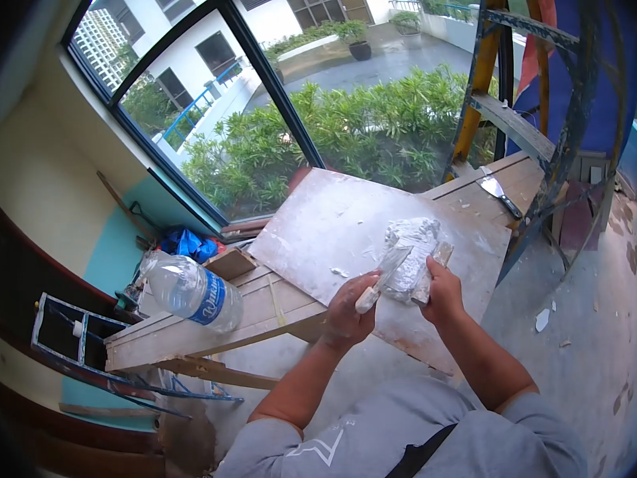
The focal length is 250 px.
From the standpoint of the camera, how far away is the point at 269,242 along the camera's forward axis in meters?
0.831

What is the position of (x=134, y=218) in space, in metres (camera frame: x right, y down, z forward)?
(-1.777, -0.202, 1.845)

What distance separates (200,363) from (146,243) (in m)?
1.651

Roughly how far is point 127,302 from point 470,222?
7.690 ft

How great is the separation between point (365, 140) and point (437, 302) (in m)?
1.679

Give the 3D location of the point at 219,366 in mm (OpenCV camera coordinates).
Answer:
(-410, 510, 833)

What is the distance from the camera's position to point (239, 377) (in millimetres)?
895

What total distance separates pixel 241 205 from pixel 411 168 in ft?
5.231

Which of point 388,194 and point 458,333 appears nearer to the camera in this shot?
point 458,333

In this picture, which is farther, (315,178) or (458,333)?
(315,178)

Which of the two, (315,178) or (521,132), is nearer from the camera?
(521,132)

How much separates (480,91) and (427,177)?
114.2cm

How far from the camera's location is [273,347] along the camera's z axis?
151.1 cm

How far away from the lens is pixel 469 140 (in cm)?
73.1

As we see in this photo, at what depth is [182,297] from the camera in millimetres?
644

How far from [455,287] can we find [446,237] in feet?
0.945

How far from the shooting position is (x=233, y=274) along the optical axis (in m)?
0.782

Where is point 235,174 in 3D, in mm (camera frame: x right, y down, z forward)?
(-804, -620, 2205)

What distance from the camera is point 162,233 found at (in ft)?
6.352

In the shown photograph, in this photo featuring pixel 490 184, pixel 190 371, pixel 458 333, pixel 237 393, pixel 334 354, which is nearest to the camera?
pixel 458 333

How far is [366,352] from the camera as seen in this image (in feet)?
4.303

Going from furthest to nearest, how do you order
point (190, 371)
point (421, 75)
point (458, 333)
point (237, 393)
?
1. point (421, 75)
2. point (237, 393)
3. point (190, 371)
4. point (458, 333)

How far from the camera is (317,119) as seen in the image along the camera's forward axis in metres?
1.802
